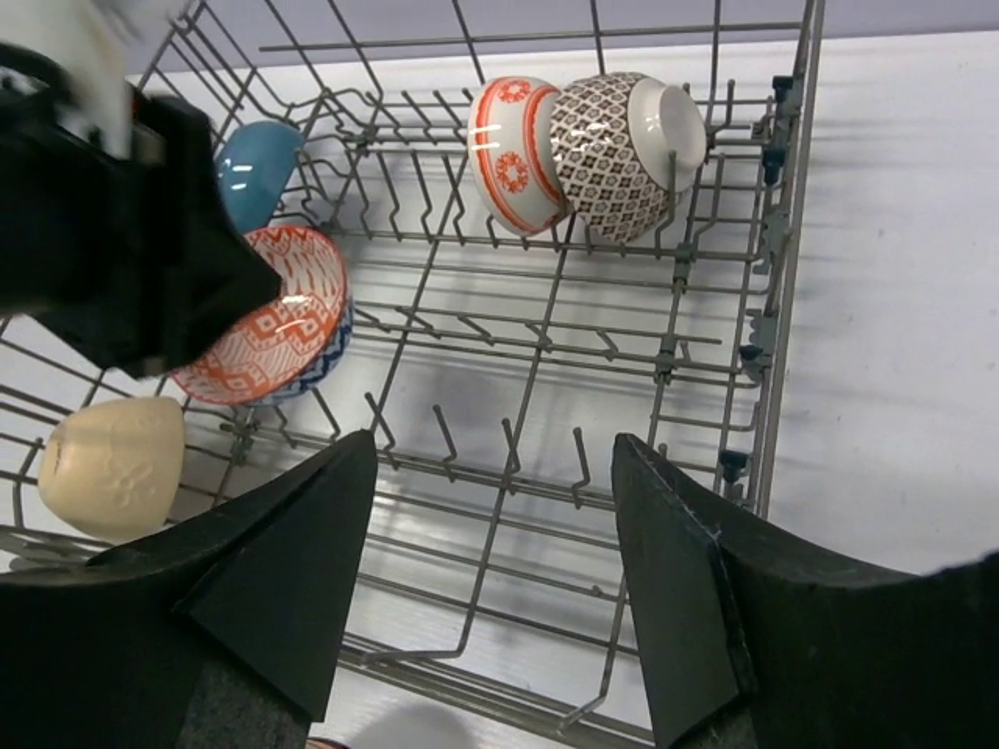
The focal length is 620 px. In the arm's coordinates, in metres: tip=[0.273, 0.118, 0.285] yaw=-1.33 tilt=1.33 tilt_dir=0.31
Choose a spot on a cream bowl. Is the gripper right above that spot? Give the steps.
Cream bowl: pixel (114, 465)
Where the gripper would land: (623, 577)
Gap right in the picture: about -0.311 m
Gap up in the picture: about 0.065 m
Picture right, in the arm's axes = (cos(yaw), sin(yaw)) = (cos(-1.33), sin(-1.33)) = (0.238, -0.971)
Picture up, in the arm's axes = (-sin(yaw), cos(yaw)) = (0.971, 0.238)
Move = gap right * picture right + gap up * picture up = -0.311 * (0.238, -0.971) + 0.065 * (0.971, 0.238) = (-0.011, 0.317) m
New position = tip + move = (0.273, 0.118) + (-0.011, 0.317) = (0.262, 0.435) m
Length of the move = sqrt((-0.011)^2 + 0.317^2) = 0.317 m
Lined up (within 0.02 m)? 0.317 >= 0.02, so no
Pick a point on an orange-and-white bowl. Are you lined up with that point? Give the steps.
Orange-and-white bowl: pixel (514, 156)
Where the gripper would land: (623, 577)
Gap right in the picture: about -0.038 m
Gap up in the picture: about 0.251 m
Picture right, in the arm's axes = (cos(yaw), sin(yaw)) = (cos(-1.33), sin(-1.33)) = (0.238, -0.971)
Picture up, in the arm's axes = (-sin(yaw), cos(yaw)) = (0.971, 0.238)
Move = gap right * picture right + gap up * picture up = -0.038 * (0.238, -0.971) + 0.251 * (0.971, 0.238) = (0.235, 0.097) m
New position = tip + move = (0.273, 0.118) + (0.235, 0.097) = (0.508, 0.215) m
Length of the move = sqrt(0.235^2 + 0.097^2) = 0.254 m
Lined up (within 0.02 m)? 0.254 >= 0.02, so no
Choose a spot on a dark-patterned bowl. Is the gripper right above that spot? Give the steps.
Dark-patterned bowl: pixel (617, 156)
Where the gripper would land: (623, 577)
Gap right in the picture: about 0.027 m
Gap up in the picture: about 0.233 m
Picture right, in the arm's axes = (cos(yaw), sin(yaw)) = (cos(-1.33), sin(-1.33)) = (0.238, -0.971)
Picture up, in the arm's axes = (-sin(yaw), cos(yaw)) = (0.971, 0.238)
Move = gap right * picture right + gap up * picture up = 0.027 * (0.238, -0.971) + 0.233 * (0.971, 0.238) = (0.233, 0.029) m
New position = tip + move = (0.273, 0.118) + (0.233, 0.029) = (0.506, 0.147) m
Length of the move = sqrt(0.233^2 + 0.029^2) = 0.235 m
Lined up (within 0.02 m)? 0.235 >= 0.02, so no
